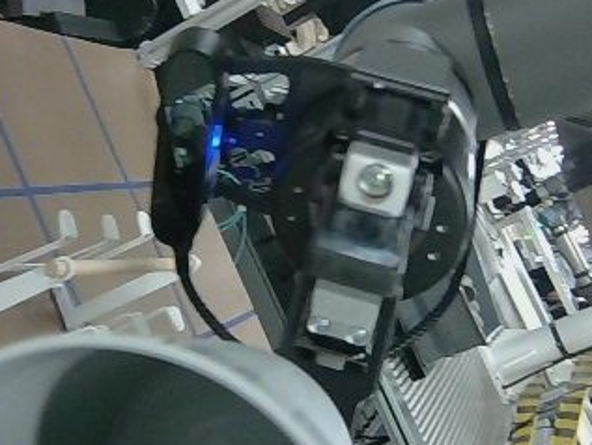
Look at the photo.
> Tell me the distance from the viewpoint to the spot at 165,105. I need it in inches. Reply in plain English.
The spot at 165,105 appears at a camera distance of 13.6 in.
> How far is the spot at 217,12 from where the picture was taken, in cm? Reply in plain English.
In camera coordinates, the spot at 217,12 has a depth of 144.9 cm.
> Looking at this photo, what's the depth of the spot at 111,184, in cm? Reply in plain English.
In camera coordinates, the spot at 111,184 has a depth of 118.5 cm.
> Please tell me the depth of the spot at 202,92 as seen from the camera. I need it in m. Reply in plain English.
From the lens, the spot at 202,92 is about 0.342 m away.
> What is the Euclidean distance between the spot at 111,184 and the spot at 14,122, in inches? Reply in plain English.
The real-world distance between the spot at 111,184 and the spot at 14,122 is approximately 7.3 in.
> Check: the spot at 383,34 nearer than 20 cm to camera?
no
